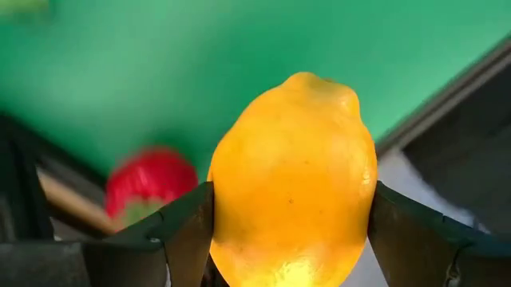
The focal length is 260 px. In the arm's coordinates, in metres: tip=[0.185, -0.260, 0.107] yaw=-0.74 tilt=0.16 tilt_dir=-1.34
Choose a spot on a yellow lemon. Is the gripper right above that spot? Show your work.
Yellow lemon: pixel (291, 179)
Going straight down, the gripper lands at: (281, 190)
Error right in the image ≈ -0.001 m
Error up in the image ≈ 0.018 m
Image right, in the arm's axes = (cos(yaw), sin(yaw)) = (cos(-0.74), sin(-0.74)) = (0.738, -0.674)
Image up, in the arm's axes = (-sin(yaw), cos(yaw)) = (0.674, 0.738)
Move = error right · image right + error up · image up = -0.001 · (0.738, -0.674) + 0.018 · (0.674, 0.738) = (0.011, 0.014) m
New position = tip + move = (0.185, -0.260) + (0.011, 0.014) = (0.196, -0.246) m
Distance to move = √(0.011² + 0.014²) = 0.018 m
Lined up (within 0.02 m)? 0.018 < 0.02, so yes
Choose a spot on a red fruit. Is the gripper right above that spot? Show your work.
Red fruit: pixel (150, 187)
Going straight down, the gripper lands at: (281, 190)
Error right in the image ≈ -0.078 m
Error up in the image ≈ -0.042 m
Image right, in the arm's axes = (cos(yaw), sin(yaw)) = (cos(-0.74), sin(-0.74)) = (0.738, -0.674)
Image up, in the arm's axes = (-sin(yaw), cos(yaw)) = (0.674, 0.738)
Move = error right · image right + error up · image up = -0.078 · (0.738, -0.674) + (-0.042) · (0.674, 0.738) = (-0.086, 0.022) m
New position = tip + move = (0.185, -0.260) + (-0.086, 0.022) = (0.099, -0.238) m
Distance to move = √((-0.086)² + 0.022²) = 0.089 m
Lined up (within 0.02 m)? 0.089 ≥ 0.02, so no
